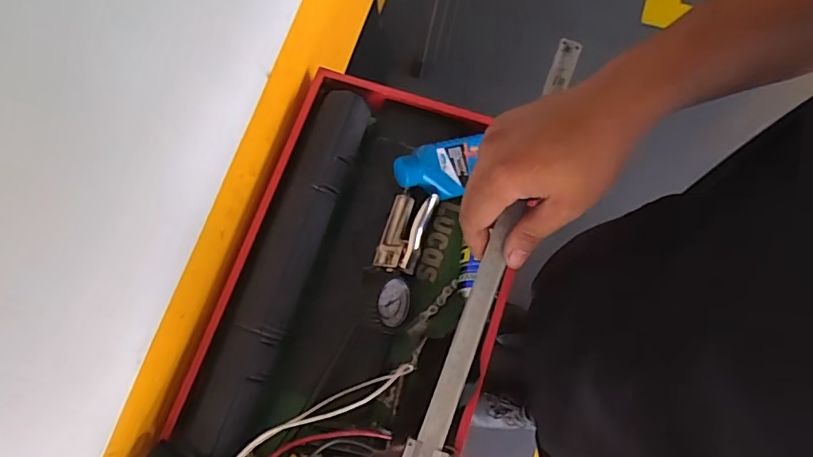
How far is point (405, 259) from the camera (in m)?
0.65
